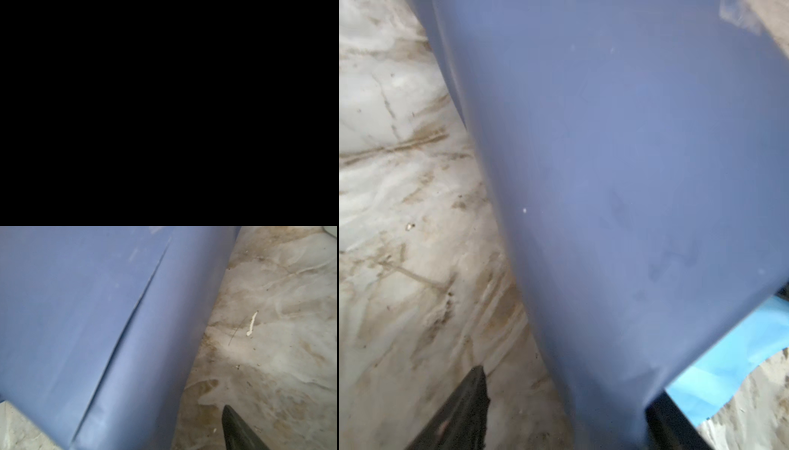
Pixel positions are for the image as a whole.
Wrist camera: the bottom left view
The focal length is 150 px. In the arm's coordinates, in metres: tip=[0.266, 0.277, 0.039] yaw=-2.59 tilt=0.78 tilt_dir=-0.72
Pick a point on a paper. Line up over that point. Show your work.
Paper: at (74, 311)
Where the gripper would land: (177, 405)
Error right in the picture: about -0.018 m
Error up in the picture: about 0.044 m
Picture right, in the arm's axes = (cos(yaw), sin(yaw)) = (cos(-2.59), sin(-2.59)) = (-0.852, -0.524)
Picture up, in the arm's axes = (-sin(yaw), cos(yaw)) = (0.524, -0.852)
Move = error right * picture right + error up * picture up = -0.018 * (-0.852, -0.524) + 0.044 * (0.524, -0.852) = (0.038, -0.028) m
Goal = tip + move = (0.266, 0.277) + (0.038, -0.028) = (0.304, 0.249) m
Distance to move = sqrt(0.038^2 + (-0.028)^2) = 0.047 m
Lined up before moving (within 0.02 m)? 0.047 >= 0.02, so no
